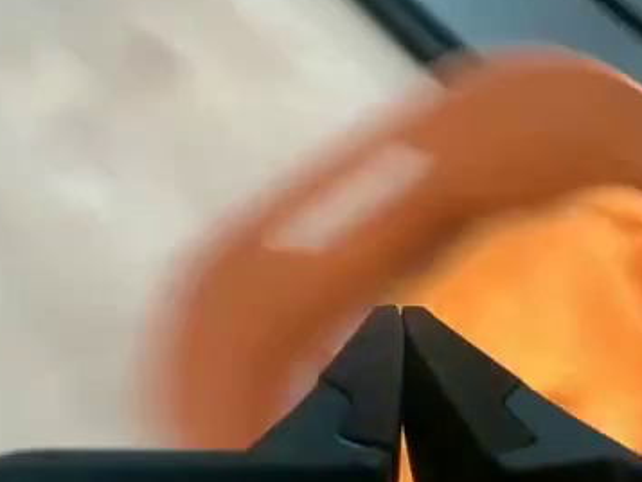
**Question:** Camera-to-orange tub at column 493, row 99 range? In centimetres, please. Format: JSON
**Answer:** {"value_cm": 19.8}

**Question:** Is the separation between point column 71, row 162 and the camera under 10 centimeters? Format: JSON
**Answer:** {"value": false}

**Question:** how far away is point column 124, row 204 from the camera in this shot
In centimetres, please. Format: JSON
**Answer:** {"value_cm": 28.6}

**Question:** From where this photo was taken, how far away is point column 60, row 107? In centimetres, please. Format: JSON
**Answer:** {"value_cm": 30.6}

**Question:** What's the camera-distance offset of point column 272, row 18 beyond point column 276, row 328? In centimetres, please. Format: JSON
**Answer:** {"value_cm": 10.0}

